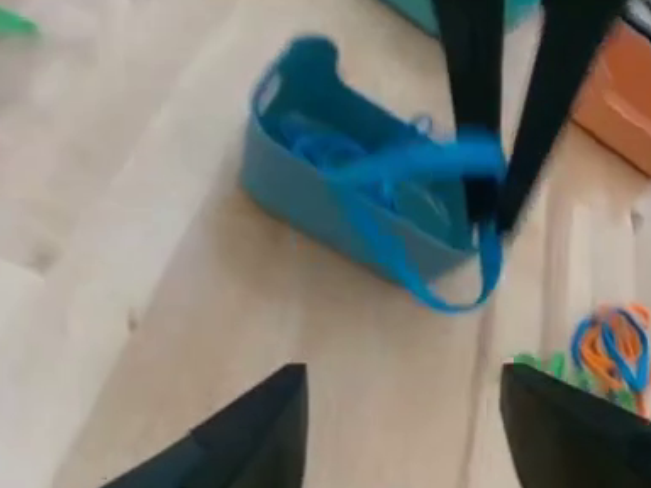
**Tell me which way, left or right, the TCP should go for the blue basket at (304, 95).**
Easy: left.

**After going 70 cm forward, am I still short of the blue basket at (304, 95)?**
No

